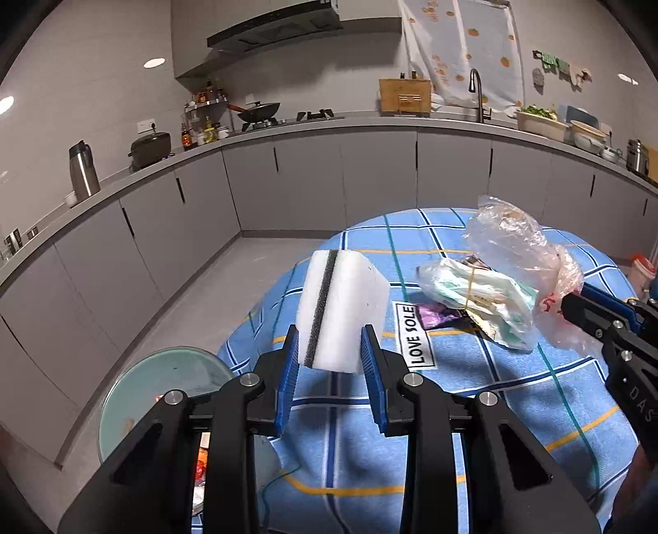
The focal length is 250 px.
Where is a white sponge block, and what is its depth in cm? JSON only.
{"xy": [346, 293], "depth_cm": 11.3}
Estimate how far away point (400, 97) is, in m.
1.386
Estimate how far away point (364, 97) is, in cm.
153.7
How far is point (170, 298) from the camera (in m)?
1.225
